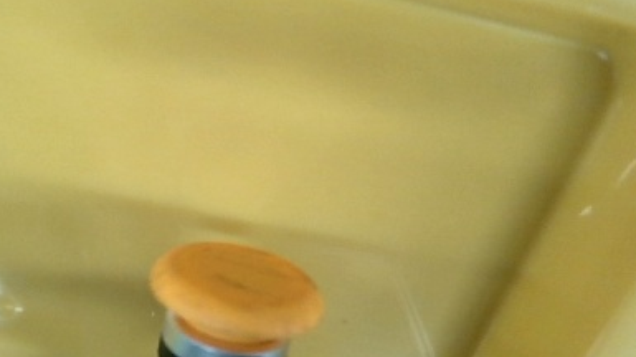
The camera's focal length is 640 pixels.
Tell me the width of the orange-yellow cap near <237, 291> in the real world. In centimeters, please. 4.0cm
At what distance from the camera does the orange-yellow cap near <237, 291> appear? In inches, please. 5.7in
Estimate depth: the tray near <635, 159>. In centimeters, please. 15.2cm
